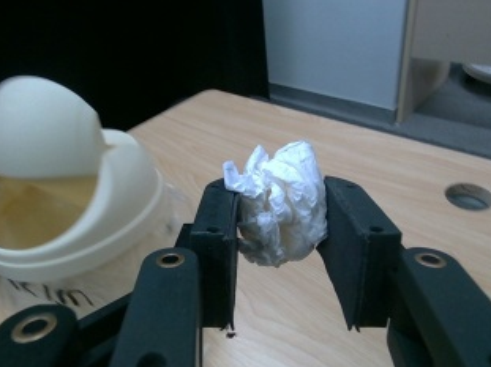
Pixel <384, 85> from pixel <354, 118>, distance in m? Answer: approximately 0.21 meters
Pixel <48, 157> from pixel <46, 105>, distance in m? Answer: approximately 0.03 meters
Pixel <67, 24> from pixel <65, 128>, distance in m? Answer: approximately 1.24 meters
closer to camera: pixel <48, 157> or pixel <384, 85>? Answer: pixel <48, 157>
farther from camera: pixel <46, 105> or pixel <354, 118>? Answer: pixel <354, 118>
